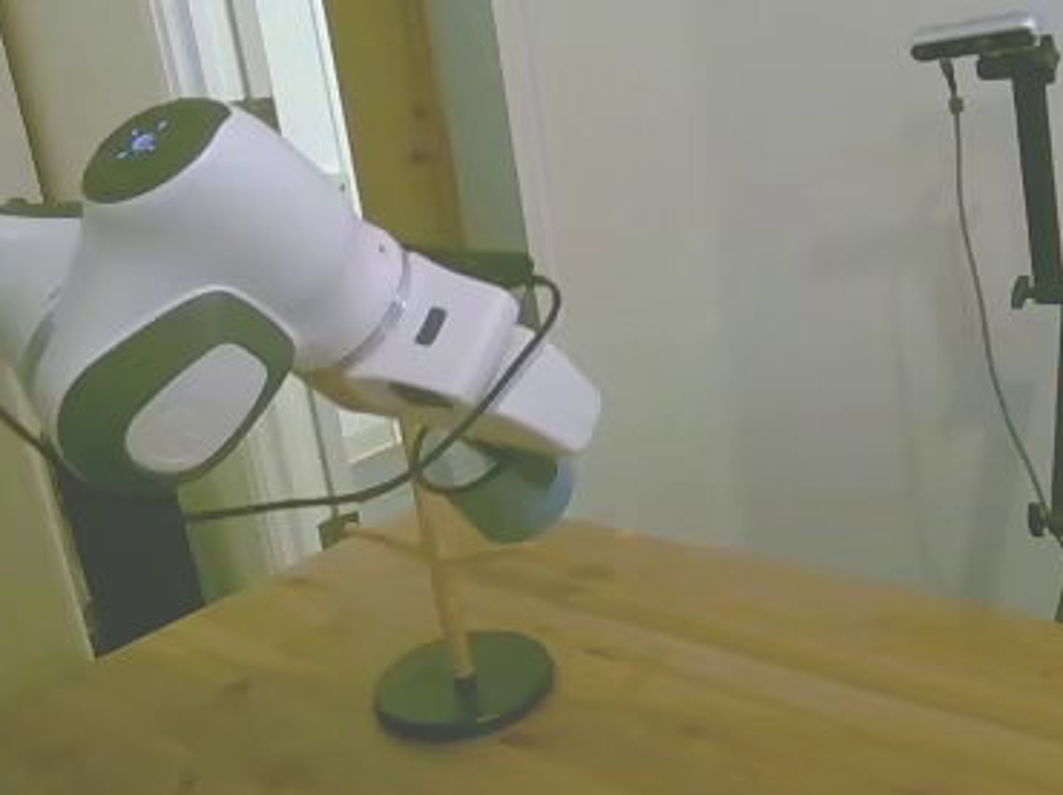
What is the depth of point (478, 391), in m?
0.555
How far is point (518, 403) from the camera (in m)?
0.570
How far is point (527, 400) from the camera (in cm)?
57.3
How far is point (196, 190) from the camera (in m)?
0.476
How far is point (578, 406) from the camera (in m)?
0.600
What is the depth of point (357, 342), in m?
0.557
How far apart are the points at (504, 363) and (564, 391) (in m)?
0.038
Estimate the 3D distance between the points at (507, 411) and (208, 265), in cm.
15.9
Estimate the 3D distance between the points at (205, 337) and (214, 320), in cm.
0.8
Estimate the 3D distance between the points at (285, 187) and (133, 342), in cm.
9.4
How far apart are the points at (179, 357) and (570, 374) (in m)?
0.196
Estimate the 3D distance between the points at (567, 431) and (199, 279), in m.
0.200
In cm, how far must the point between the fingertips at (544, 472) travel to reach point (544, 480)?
1.4
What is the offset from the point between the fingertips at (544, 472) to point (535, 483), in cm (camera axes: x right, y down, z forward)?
-0.5, 0.6, -1.2
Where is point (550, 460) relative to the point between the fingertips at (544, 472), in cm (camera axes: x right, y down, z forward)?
0.5, -0.9, -1.2
